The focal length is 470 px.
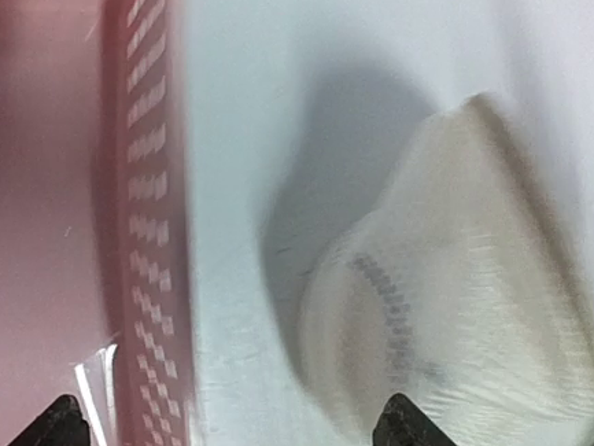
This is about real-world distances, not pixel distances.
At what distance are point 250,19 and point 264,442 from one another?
22.7cm

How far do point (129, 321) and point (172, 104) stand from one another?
0.110 metres

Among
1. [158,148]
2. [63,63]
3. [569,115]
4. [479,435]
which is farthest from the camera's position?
[569,115]

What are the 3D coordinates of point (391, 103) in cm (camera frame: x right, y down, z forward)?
(5.7, -7.0, 27.0)

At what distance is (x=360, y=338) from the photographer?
0.183 meters

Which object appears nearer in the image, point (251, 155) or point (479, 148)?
point (479, 148)

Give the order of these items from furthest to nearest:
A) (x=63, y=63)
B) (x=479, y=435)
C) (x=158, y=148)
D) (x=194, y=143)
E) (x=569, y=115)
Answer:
(x=569, y=115), (x=194, y=143), (x=63, y=63), (x=479, y=435), (x=158, y=148)

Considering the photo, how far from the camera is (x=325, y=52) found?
0.247 m

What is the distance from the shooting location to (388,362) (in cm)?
16.8

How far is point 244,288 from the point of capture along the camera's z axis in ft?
0.758

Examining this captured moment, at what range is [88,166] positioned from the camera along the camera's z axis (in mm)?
193

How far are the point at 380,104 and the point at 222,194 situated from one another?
11.0cm

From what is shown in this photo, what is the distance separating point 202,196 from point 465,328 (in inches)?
5.18

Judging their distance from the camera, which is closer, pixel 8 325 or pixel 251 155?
pixel 8 325

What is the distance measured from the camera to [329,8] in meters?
0.248

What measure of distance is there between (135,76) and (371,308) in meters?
0.129

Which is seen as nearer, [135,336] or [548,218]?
[548,218]

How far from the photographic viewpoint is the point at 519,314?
0.145 meters

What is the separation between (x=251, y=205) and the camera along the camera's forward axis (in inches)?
9.07

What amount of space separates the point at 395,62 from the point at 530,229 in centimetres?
16.2

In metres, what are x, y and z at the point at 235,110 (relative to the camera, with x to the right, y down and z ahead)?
(-0.030, -0.055, 0.224)

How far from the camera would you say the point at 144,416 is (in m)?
0.198

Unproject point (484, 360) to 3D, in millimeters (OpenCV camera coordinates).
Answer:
(65, 48, 150)
